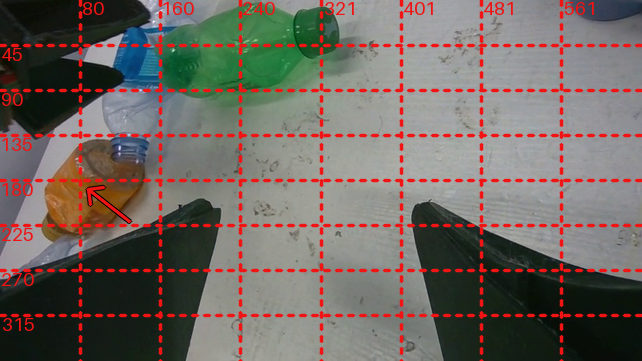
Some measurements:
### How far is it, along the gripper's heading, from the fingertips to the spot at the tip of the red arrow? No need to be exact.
102 millimetres

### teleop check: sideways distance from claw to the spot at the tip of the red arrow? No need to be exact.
left: 204 millimetres

